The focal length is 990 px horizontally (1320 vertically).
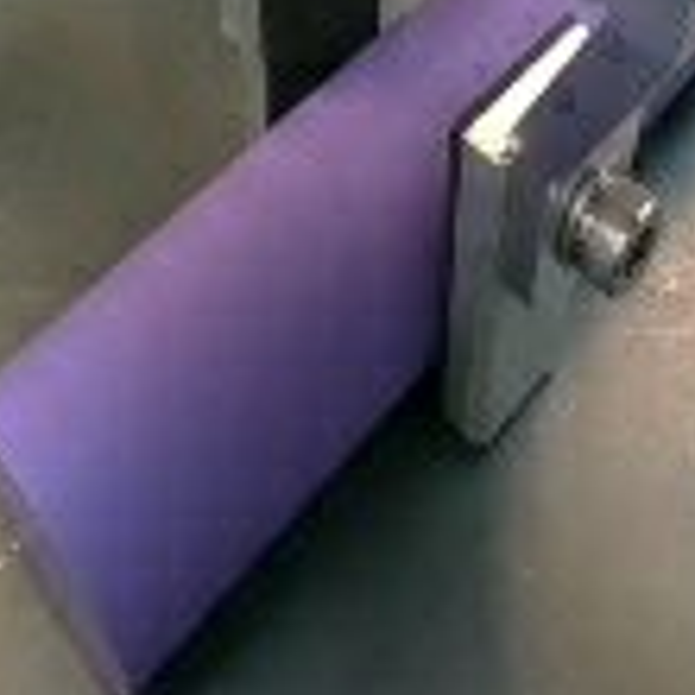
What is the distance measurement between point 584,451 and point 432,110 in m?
0.042

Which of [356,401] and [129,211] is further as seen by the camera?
[129,211]

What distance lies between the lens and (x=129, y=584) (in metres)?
0.106

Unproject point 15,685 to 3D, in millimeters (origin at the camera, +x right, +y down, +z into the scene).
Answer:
(-43, 33, 124)

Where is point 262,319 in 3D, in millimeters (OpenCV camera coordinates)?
(-10, -2, 114)

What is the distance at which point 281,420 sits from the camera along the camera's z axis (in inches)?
4.52

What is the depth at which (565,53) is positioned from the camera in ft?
0.373

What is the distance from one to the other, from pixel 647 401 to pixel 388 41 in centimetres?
5.3

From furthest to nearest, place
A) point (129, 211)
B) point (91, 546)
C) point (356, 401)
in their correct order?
point (129, 211)
point (356, 401)
point (91, 546)

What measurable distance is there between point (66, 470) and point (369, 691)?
0.044 meters

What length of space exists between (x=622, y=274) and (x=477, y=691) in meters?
0.042

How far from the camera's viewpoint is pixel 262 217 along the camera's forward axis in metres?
0.118

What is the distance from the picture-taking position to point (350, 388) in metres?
0.121

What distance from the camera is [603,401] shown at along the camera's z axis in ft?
0.471

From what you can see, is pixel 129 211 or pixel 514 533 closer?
pixel 514 533

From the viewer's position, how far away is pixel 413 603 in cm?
12.8

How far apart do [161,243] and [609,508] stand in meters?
0.066

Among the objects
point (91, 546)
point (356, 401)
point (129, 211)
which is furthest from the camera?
point (129, 211)

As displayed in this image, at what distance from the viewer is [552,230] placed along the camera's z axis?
11.8 cm

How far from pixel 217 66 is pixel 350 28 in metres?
0.048

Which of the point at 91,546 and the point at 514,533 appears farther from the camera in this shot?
the point at 514,533

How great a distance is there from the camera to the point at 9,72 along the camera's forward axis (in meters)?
0.186

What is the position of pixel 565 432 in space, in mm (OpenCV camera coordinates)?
(31, 9, 141)
